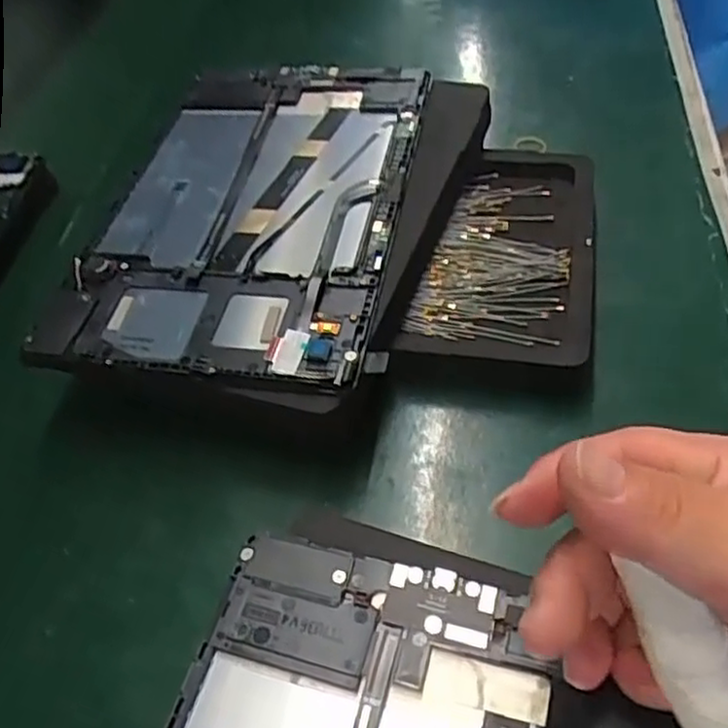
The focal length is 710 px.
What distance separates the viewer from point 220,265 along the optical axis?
13.09 inches

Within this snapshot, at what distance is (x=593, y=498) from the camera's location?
0.159 metres

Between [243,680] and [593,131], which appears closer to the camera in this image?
[243,680]

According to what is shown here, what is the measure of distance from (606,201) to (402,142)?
0.117 m

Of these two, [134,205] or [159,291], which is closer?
[159,291]

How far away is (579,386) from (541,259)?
0.240 ft

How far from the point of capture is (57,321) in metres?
0.316

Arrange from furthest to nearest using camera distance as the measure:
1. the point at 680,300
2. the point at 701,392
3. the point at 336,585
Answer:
the point at 680,300
the point at 701,392
the point at 336,585

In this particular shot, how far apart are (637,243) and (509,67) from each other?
0.194 m

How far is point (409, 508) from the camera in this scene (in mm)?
295

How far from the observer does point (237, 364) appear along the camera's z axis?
0.293 m

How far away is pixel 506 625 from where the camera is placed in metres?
0.233

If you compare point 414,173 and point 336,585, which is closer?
point 336,585

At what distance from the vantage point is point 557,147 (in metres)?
0.454

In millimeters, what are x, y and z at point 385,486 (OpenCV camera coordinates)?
(9, 52, 302)

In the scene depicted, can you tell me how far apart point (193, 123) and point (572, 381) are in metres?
0.264

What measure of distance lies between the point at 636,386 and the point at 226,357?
0.181 meters

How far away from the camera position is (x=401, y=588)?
0.245 meters

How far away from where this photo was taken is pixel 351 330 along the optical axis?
0.296m

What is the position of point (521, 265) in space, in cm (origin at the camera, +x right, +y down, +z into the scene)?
(7.9, -5.0, 35.7)

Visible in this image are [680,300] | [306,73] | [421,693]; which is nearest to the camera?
[421,693]

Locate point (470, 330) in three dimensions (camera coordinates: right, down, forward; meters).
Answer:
(0.050, -0.016, 0.334)

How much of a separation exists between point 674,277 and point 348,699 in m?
0.262
